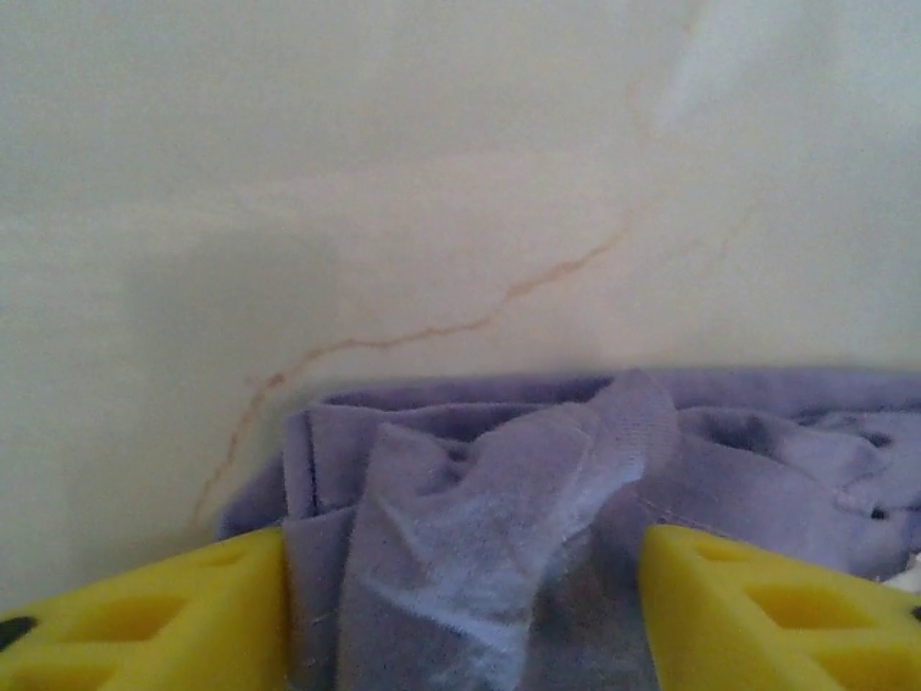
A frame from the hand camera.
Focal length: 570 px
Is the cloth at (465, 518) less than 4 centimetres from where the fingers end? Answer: yes
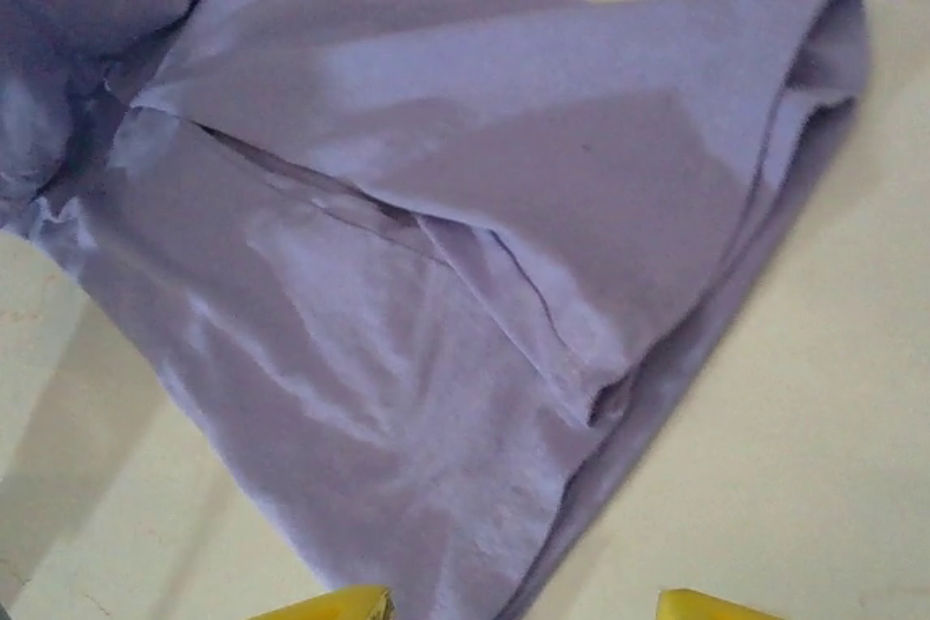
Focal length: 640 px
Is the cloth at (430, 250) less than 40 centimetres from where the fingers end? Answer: yes
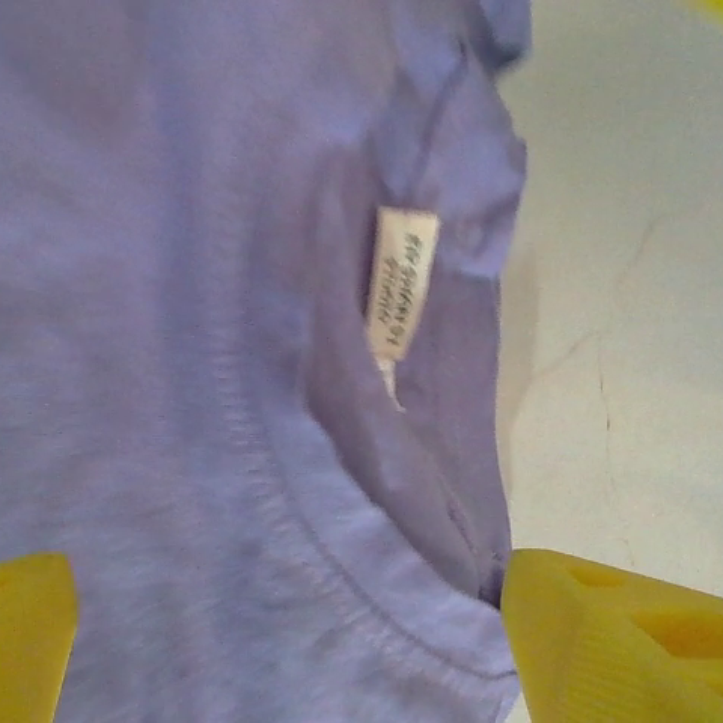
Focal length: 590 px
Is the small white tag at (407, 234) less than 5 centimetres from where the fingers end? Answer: no
